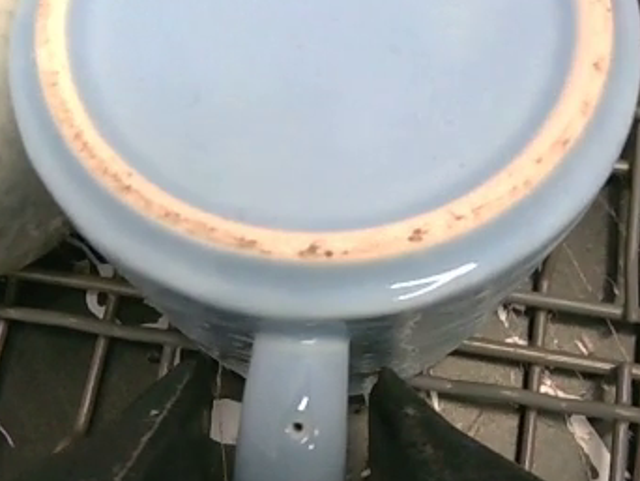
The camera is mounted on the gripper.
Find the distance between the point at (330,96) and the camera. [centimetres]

Maybe 11.2 centimetres.

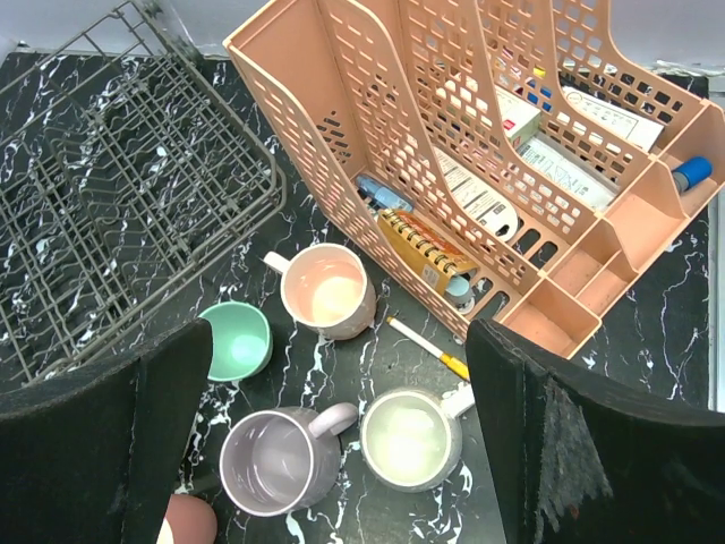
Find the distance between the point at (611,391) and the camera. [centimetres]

Maybe 8.4 centimetres.

